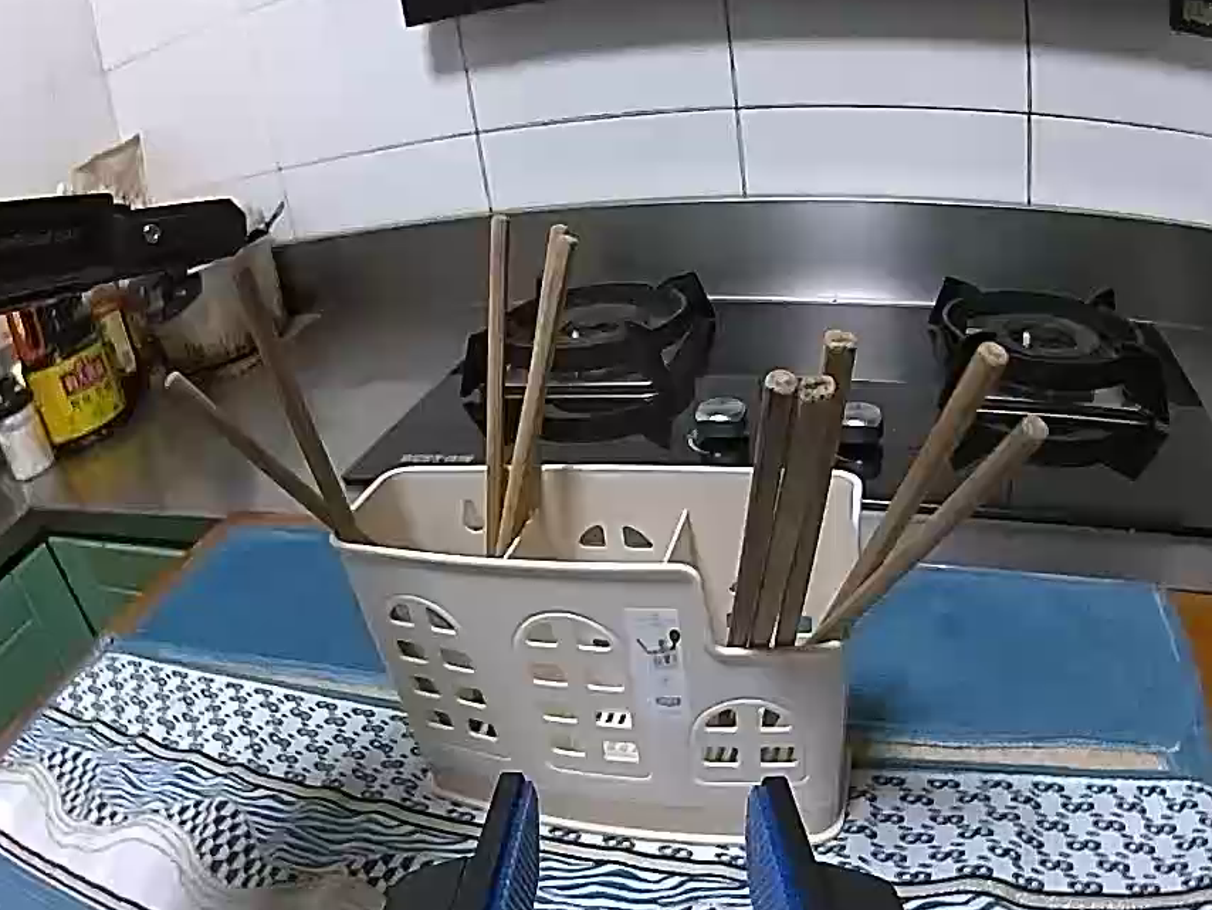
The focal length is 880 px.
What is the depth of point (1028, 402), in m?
0.673
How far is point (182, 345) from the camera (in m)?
1.029
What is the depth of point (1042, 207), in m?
0.819
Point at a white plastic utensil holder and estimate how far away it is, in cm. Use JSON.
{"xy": [576, 658], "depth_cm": 31.1}
